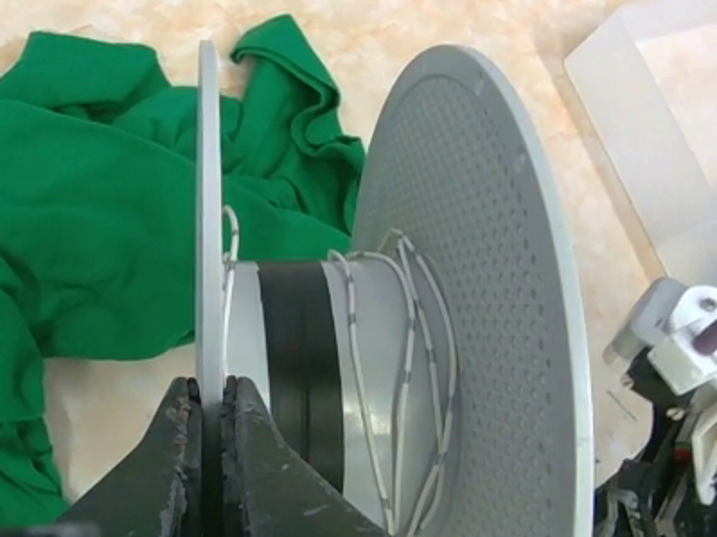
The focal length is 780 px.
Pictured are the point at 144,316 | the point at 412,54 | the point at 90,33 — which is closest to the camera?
the point at 144,316

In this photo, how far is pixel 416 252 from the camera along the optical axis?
8.01 inches

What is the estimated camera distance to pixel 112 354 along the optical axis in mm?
371

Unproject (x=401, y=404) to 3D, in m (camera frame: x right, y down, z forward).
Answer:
(0.009, 0.032, 0.186)

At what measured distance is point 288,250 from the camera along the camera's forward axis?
0.410 metres

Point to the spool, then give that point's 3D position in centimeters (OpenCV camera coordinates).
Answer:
(466, 277), at (2.3, 0.2, 18.2)

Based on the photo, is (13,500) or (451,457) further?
(13,500)

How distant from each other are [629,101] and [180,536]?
1.657 ft

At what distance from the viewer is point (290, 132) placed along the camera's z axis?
459 millimetres

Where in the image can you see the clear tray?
(681, 61)

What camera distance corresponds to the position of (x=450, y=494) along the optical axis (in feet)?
0.601

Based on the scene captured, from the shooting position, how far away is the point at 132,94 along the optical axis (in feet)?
1.398

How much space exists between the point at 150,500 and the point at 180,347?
13.20 inches

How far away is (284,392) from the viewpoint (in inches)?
7.26

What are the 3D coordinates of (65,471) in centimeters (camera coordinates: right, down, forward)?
(-14.7, 10.3, 37.0)

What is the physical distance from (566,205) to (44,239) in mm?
334

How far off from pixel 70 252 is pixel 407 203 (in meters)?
0.202

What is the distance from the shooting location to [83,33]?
44.9 centimetres

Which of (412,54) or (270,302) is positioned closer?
(270,302)
